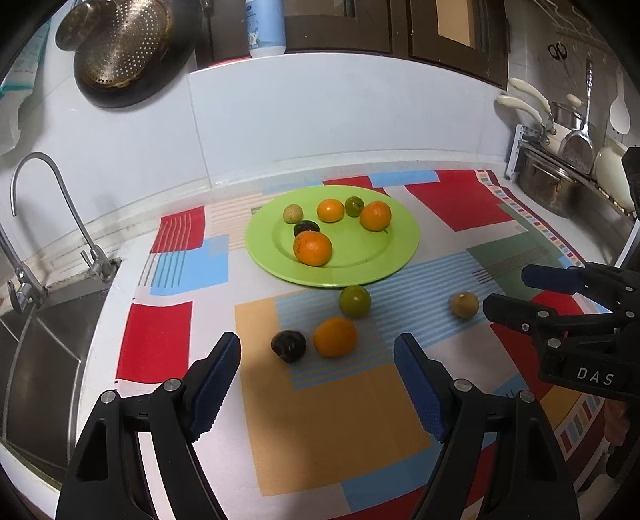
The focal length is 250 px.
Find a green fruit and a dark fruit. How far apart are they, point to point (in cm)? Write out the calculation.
Green fruit: at (354, 301), depth ≈ 21.0 cm
Dark fruit: at (288, 346), depth ≈ 18.1 cm
Difference across the image ≈ 6.2 cm
Depth difference = 21.0 - 18.1 = 2.9 cm
Total distance = √(difference across the image² + depth difference²) = √(6.2² + 2.9²) = 6.8 cm
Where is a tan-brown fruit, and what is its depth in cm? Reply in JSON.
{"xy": [465, 305], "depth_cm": 19.7}
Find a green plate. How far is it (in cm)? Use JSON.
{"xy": [400, 256], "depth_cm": 25.4}
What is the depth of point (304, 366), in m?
0.189
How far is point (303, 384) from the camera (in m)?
0.177
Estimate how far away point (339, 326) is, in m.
0.185
